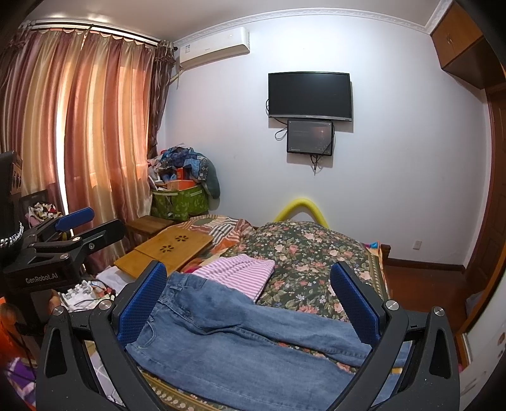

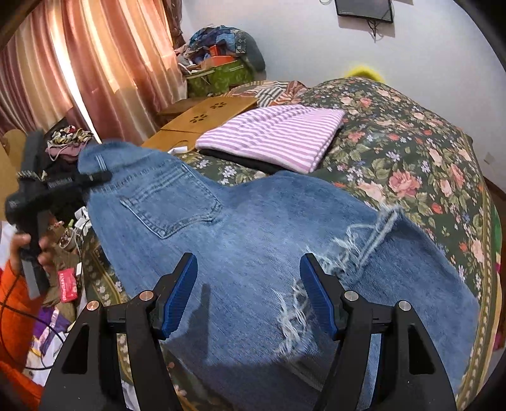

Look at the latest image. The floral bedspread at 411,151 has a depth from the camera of 26cm.
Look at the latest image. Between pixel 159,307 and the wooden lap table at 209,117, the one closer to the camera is pixel 159,307.
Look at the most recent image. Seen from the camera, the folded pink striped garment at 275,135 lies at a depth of 37cm.
